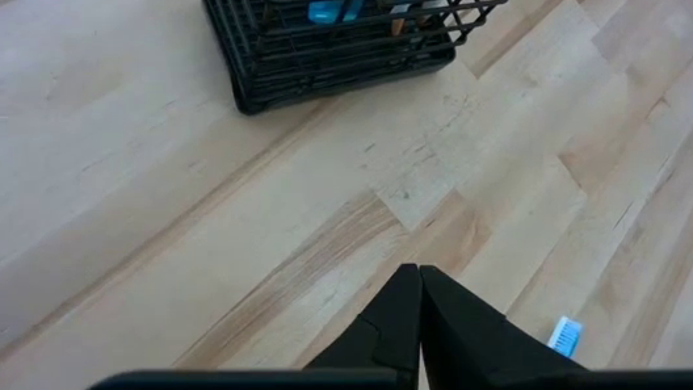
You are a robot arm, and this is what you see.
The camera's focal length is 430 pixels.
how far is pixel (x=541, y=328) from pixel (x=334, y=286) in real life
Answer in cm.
15.2cm.
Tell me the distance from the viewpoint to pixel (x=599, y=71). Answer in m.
0.363m.
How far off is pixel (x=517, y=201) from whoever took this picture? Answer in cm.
30.2cm.
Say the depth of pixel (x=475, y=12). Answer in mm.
332mm.
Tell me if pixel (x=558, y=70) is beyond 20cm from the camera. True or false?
True.
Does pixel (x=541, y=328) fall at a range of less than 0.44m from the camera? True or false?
True.
